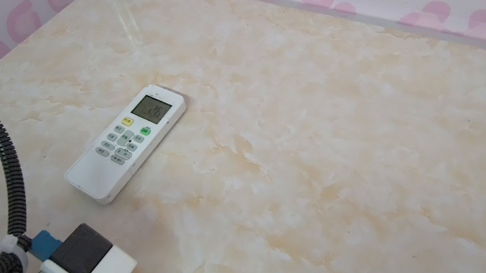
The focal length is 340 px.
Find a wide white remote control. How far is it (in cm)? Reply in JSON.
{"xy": [105, 167], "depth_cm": 32.3}
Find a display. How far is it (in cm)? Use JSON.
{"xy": [152, 109], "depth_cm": 36.2}
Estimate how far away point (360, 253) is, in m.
0.271
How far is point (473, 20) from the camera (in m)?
0.413
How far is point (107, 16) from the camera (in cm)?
49.7
